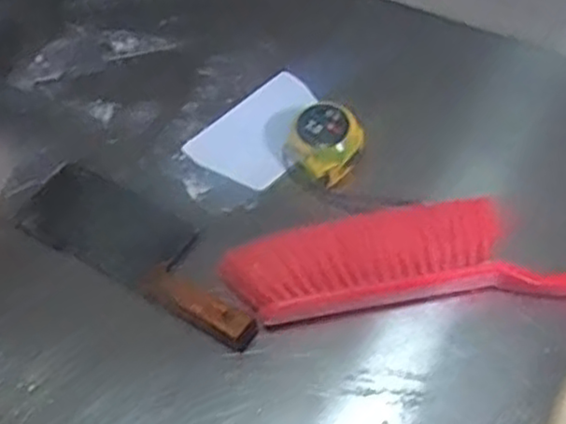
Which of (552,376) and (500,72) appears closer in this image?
(552,376)

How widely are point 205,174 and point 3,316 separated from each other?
23.9 centimetres

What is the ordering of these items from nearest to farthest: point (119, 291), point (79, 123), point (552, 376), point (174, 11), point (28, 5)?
point (552, 376) → point (119, 291) → point (79, 123) → point (174, 11) → point (28, 5)

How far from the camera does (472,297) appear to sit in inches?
25.62

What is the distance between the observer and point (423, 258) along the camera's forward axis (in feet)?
2.133

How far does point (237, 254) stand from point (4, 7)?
85.2 centimetres

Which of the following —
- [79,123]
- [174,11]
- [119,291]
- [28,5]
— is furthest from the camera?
[28,5]

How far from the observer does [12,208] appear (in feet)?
2.498

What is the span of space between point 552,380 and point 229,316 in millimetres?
285

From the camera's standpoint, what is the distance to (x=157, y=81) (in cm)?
84.6

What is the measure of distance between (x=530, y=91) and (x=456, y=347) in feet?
1.194

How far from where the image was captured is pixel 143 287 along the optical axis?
26.80 inches

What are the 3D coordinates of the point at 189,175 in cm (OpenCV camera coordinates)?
(-9.8, -3.9, 76.7)

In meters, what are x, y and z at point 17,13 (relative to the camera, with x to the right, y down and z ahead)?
(-0.450, -0.336, 1.254)

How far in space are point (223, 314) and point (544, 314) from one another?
0.284m

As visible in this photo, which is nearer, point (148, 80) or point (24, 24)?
point (148, 80)

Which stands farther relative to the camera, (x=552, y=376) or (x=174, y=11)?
(x=174, y=11)

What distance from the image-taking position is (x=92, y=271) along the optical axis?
0.702 metres

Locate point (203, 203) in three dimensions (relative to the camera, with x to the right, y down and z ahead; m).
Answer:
(-0.081, -0.009, 0.747)

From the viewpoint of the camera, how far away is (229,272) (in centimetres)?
65.6

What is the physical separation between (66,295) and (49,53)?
33.8cm

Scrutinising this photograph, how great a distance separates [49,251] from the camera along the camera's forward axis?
0.724 meters

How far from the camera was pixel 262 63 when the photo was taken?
0.863 meters
